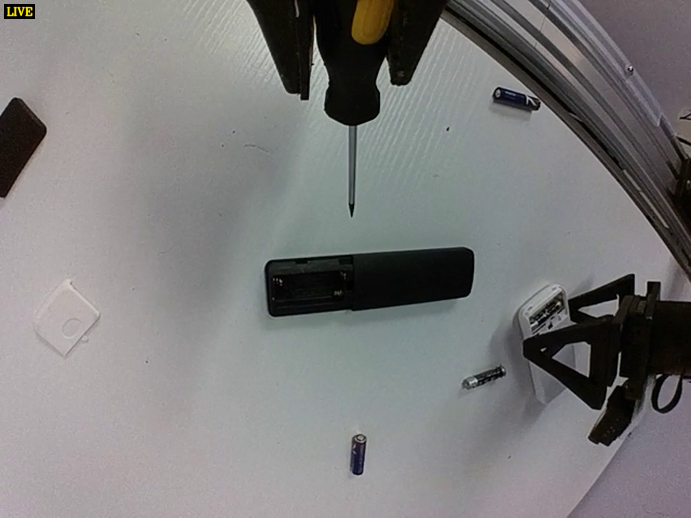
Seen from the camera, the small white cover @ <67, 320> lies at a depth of twenty centimetres.
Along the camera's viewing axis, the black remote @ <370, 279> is twenty-five centimetres out.
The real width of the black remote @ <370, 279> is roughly four centimetres.
